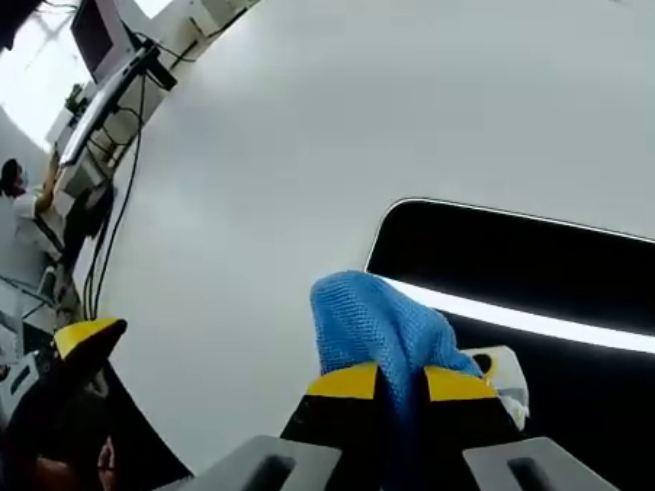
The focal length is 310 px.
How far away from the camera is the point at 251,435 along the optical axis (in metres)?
0.154

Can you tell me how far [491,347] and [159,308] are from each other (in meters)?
0.253

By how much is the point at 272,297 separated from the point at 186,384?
10.1 centimetres

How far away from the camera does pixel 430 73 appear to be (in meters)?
0.200

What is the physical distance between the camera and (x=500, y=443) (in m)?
0.055

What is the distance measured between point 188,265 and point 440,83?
0.800ft

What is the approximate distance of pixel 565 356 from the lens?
0.097m

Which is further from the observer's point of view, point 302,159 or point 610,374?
point 302,159

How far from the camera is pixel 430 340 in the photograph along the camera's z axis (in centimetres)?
10.3

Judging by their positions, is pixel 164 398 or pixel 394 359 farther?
pixel 164 398

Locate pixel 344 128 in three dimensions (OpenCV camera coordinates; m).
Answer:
(0.011, -0.085, 0.212)

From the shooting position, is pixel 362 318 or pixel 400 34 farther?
pixel 400 34

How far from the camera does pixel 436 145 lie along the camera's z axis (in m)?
0.172

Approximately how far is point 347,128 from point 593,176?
0.550ft

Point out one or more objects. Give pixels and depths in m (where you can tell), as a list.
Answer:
- mirror (586,276)
- blue cleaning cloth (375,330): 0.104 m

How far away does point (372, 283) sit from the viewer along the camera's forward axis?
11.6 cm

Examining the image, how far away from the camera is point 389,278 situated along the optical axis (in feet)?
0.498

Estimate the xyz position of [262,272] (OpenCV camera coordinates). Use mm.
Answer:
(-42, 17, 194)
